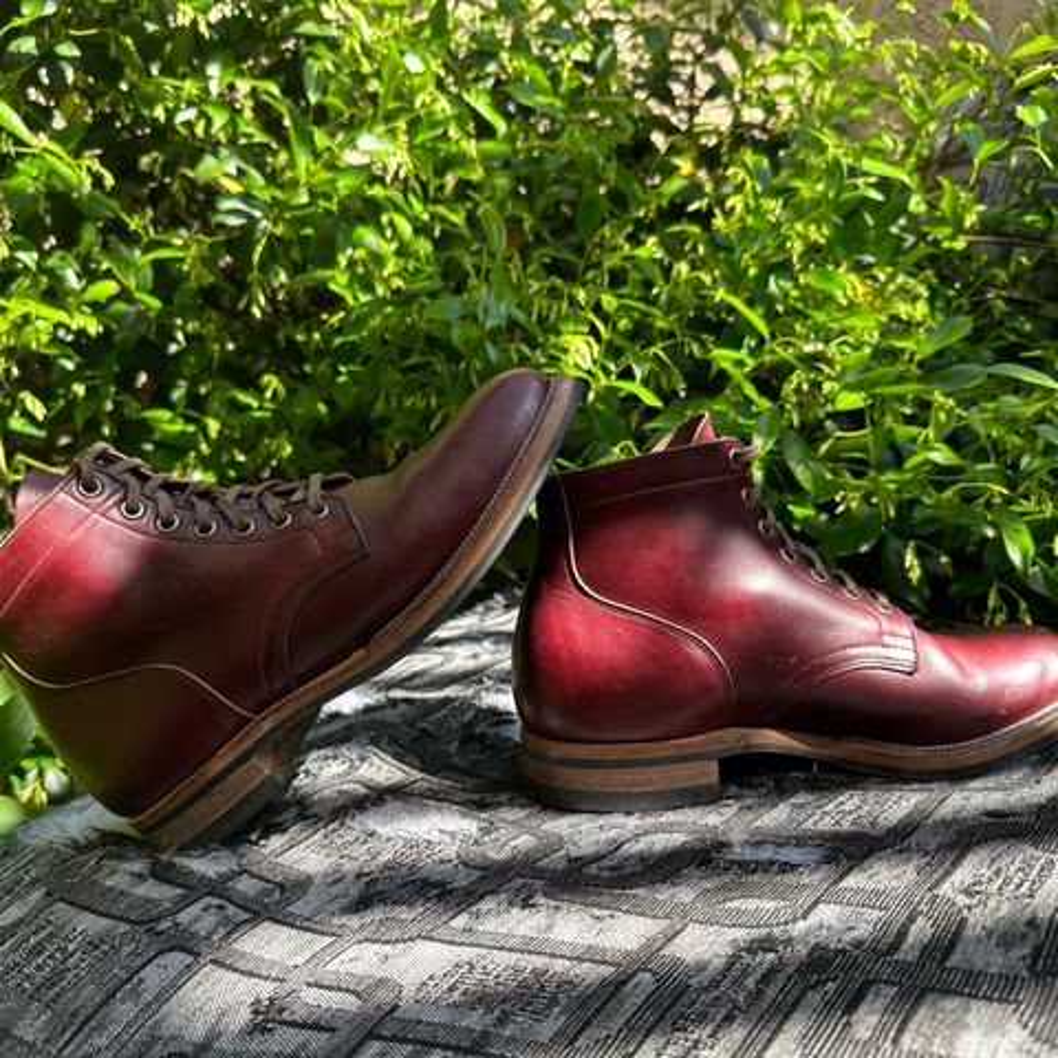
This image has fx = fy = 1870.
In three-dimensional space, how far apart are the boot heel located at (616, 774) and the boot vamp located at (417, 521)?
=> 14.9 centimeters.
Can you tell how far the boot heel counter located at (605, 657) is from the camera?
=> 85.9 centimeters.
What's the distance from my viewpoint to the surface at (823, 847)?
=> 79.1 centimeters.
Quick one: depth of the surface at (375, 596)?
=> 84.0 centimeters.
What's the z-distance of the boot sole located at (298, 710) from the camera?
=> 83.9 centimeters.
